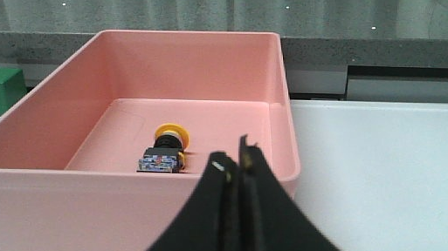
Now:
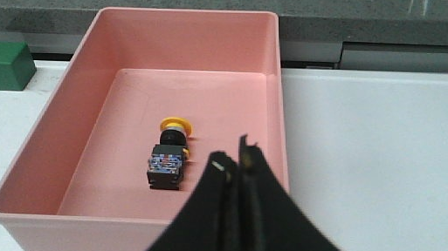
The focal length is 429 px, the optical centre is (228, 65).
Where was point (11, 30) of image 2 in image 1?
[8, 59]
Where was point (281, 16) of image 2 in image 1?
[283, 38]
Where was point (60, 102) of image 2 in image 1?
[49, 94]
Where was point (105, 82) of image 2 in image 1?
[98, 102]
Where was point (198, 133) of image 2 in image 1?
[196, 148]
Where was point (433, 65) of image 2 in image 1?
[444, 94]
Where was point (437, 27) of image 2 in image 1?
[442, 48]
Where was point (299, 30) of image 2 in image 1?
[301, 53]
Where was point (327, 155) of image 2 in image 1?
[339, 168]
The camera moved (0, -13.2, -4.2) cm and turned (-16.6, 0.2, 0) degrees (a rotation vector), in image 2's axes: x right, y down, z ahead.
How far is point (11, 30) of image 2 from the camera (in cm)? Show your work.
Match in image 1: (8, 59)
Lens distortion: small
Without the rotation = (8, 59) rotated by (16.6, -0.2, 0) degrees = (-5, -70)
Parallax in y = -70 − 30 = -100 px
Pixels from centre = -70 − 65 = -135 px
Depth = (focal length × move down − pixels from centre × move ahead) ÷ parallax = (429 × (-13.2) − (-135) × (-4.2)) ÷ (-100) = (-5662.8 − 567) ÷ (-100) = -6229.8 ÷ (-100) = 62.3 cm
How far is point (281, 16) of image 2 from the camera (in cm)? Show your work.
Match in image 1: (283, 38)
Lens distortion: small
Without the rotation = (283, 38) rotated by (16.6, -0.2, 0) degrees = (285, -93)
Parallax in y = -93 − 16 = -109 px
Pixels from centre = -93 − 65 = -158 px
Depth = (focal length × move down − pixels from centre × move ahead) ÷ parallax = (429 × (-13.2) − (-158) × (-4.2)) ÷ (-109) = (-5662.8 − 663.6) ÷ (-109) = -6326.4 ÷ (-109) = 58.0 cm
